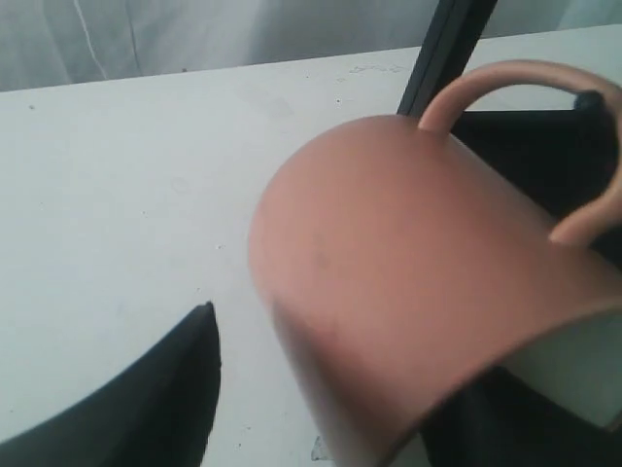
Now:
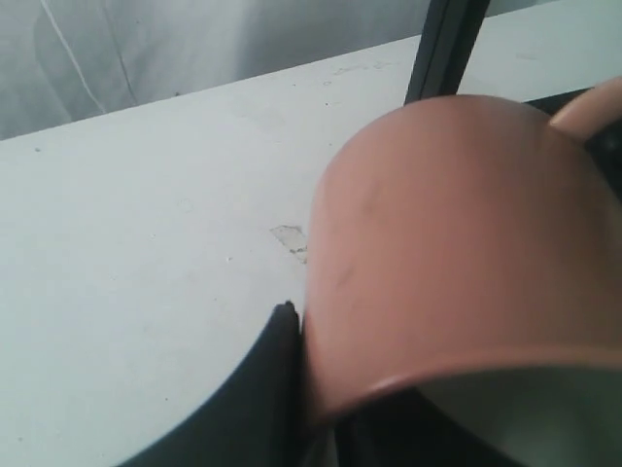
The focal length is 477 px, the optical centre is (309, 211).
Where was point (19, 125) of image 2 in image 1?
[16, 79]
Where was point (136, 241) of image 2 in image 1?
[123, 216]
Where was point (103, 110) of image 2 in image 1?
[105, 76]
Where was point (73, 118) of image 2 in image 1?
[73, 79]
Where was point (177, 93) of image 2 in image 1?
[184, 69]
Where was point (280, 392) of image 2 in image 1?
on the gripper
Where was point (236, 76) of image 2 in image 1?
[248, 60]
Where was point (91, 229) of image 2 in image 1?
[77, 197]
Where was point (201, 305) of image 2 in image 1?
[183, 292]
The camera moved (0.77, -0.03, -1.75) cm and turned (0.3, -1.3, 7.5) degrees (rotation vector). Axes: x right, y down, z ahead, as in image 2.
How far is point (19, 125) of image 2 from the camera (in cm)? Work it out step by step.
In image 1: (16, 79)
Lens distortion: small
Without the rotation = (16, 79) rotated by (-0.3, 1.3, -7.5) degrees = (17, 122)
Disparity in y = 122 - 125 = -3 px, too small to triangulate
Depth ≈ 56.3 cm
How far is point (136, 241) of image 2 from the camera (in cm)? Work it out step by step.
In image 1: (123, 216)
Lens distortion: small
Without the rotation = (123, 216) rotated by (-0.3, 1.3, -7.5) degrees = (138, 242)
Disparity in x = 138 - 136 = 2 px, too small to triangulate
Depth ≈ 43.1 cm
